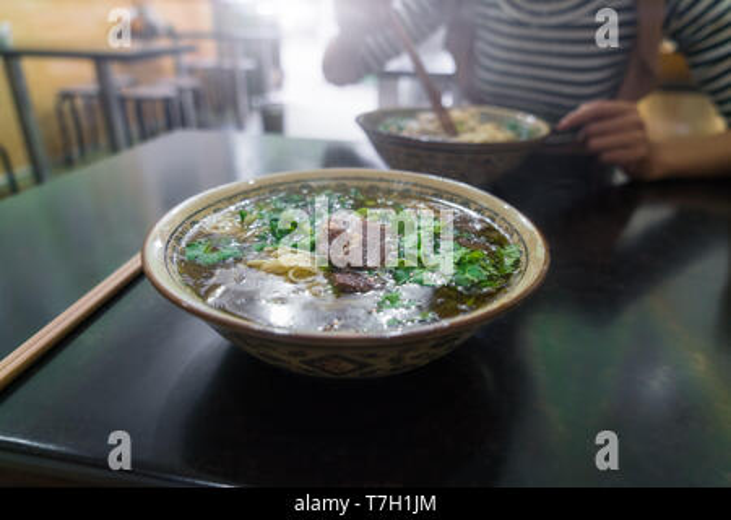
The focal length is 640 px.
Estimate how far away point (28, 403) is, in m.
0.327
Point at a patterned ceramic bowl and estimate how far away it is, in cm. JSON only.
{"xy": [345, 342], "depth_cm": 27.6}
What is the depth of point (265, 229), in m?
0.419
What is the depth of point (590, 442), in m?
0.314
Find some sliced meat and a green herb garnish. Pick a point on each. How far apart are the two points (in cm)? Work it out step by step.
Sliced meat: at (356, 238), depth ≈ 37.9 cm
Green herb garnish: at (211, 252), depth ≈ 38.3 cm
Gap across the image ≈ 8.7 cm
Depth gap = 38.3 - 37.9 = 0.4 cm
Straight-line distance = √(gap across the image² + depth gap²) = √(8.7² + 0.4²) = 8.7 cm
